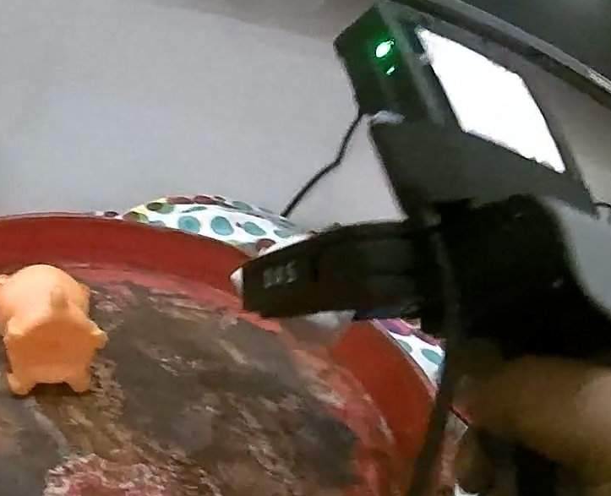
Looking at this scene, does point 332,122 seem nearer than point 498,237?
No

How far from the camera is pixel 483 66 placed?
0.552 ft

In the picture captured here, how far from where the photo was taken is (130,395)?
24.8cm

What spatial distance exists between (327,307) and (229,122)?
0.49 m

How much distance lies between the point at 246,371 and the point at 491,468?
0.20 metres

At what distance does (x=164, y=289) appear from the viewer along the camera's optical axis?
1.245 ft

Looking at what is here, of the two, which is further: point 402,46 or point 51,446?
point 51,446

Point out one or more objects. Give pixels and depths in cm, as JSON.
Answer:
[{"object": "orange toy pig", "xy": [49, 327], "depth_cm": 21.4}]

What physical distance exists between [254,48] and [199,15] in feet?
0.26

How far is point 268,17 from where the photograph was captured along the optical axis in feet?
1.87

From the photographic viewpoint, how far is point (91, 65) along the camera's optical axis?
1.958 ft

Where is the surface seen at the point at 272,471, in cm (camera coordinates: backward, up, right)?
(-23.4, -10.6, -1.3)

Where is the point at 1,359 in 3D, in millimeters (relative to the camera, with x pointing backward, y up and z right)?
(-235, -54, -159)

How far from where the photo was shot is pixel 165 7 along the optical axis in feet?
1.88

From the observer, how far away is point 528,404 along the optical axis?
109 millimetres

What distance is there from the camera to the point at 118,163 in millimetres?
630

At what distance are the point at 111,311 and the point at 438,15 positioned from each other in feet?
1.48

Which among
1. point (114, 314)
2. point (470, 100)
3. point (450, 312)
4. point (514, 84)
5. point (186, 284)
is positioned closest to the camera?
point (450, 312)
